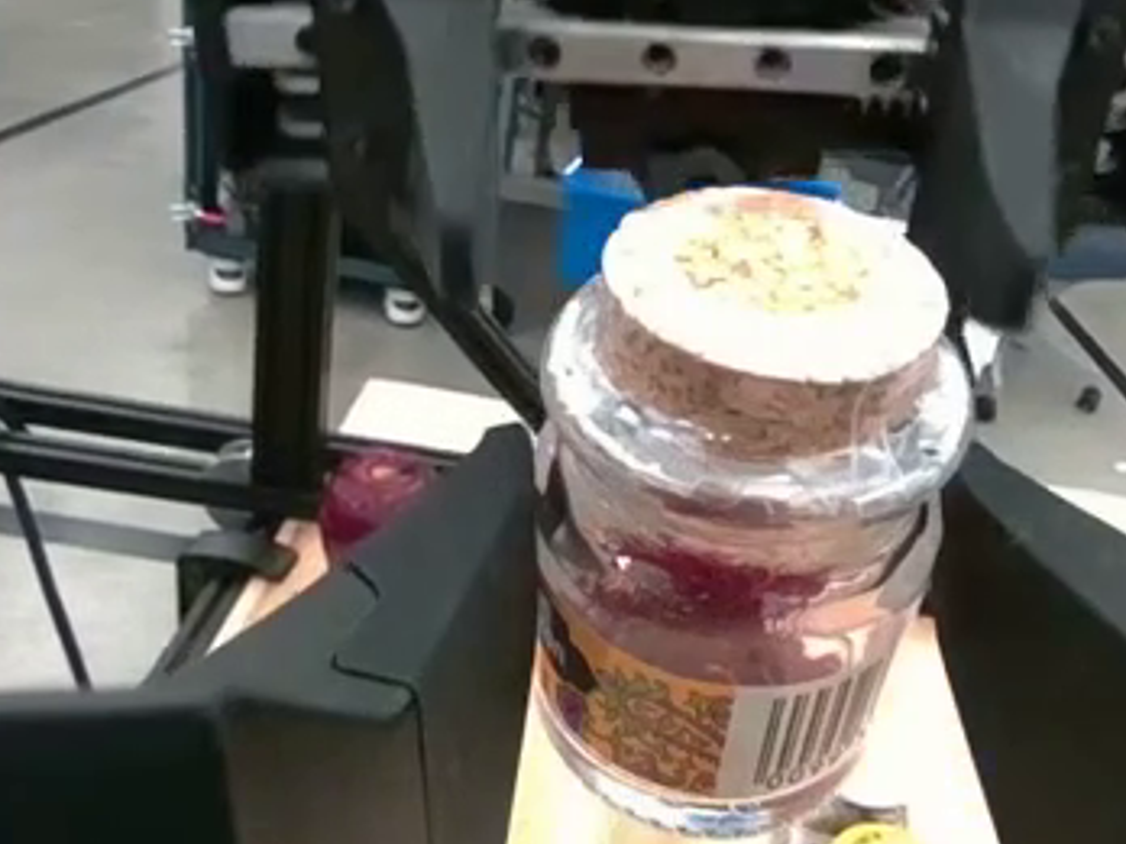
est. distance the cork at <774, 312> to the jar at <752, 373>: 9 mm.
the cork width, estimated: 29 mm.
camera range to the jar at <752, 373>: 84 mm.
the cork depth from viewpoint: 90 mm.
